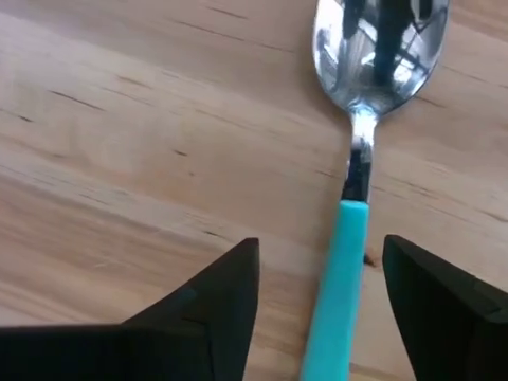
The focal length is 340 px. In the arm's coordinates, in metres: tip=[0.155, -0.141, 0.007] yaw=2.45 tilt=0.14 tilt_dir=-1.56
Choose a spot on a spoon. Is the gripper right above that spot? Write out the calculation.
Spoon: at (379, 36)
Spot straight below the gripper: (321, 223)
Gap right in the picture ≈ 0.015 m
Gap up in the picture ≈ 0.065 m
Picture right, in the arm's axes = (cos(yaw), sin(yaw)) = (cos(2.45), sin(2.45)) = (-0.770, 0.638)
Picture up, in the arm's axes = (-sin(yaw), cos(yaw)) = (-0.638, -0.770)
Move = gap right × picture right + gap up × picture up = 0.015 × (-0.770, 0.638) + 0.065 × (-0.638, -0.770) = (-0.053, -0.040) m
Goal = tip + move = (0.155, -0.141) + (-0.053, -0.040) = (0.102, -0.181) m
Length of the move = √((-0.053)² + (-0.040)²) = 0.066 m
Lined up (within 0.02 m)? 0.066 ≥ 0.02, so no
